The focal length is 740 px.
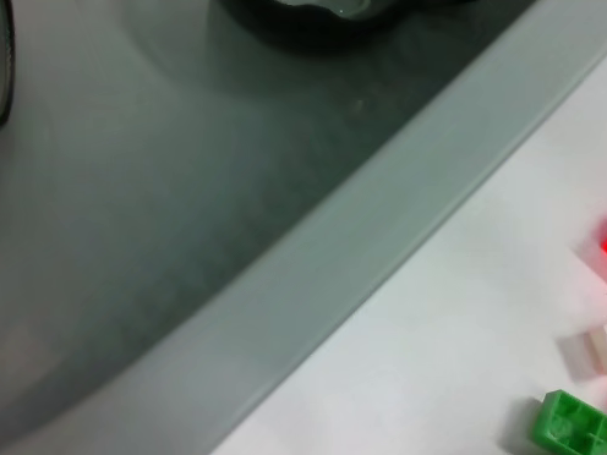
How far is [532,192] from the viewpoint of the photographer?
0.852ft

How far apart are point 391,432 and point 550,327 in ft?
0.212

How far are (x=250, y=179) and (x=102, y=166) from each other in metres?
0.047

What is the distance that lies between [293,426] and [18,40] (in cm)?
15.0

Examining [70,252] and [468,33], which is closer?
[70,252]

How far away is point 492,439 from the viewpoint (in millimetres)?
231

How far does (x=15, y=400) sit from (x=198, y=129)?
9.9 centimetres

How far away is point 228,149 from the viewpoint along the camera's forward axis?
0.244 m

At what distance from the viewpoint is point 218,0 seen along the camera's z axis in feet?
0.851

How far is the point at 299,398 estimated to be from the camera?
0.225 meters

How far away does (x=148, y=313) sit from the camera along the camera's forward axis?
22.3 cm

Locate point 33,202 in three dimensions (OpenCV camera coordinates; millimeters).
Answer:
(-82, -8, 227)

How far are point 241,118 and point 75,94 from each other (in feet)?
0.176

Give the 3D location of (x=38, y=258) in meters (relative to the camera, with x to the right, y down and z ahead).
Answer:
(-0.079, 0.009, 0.222)

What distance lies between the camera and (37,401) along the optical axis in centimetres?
21.0

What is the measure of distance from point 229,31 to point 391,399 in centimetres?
13.4

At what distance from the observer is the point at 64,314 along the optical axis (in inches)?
8.62

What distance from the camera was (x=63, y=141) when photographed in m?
0.235

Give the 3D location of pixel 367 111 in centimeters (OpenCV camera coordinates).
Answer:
(2.2, -4.0, 25.6)

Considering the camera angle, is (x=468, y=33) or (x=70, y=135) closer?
(x=70, y=135)

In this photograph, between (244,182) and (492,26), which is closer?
(244,182)
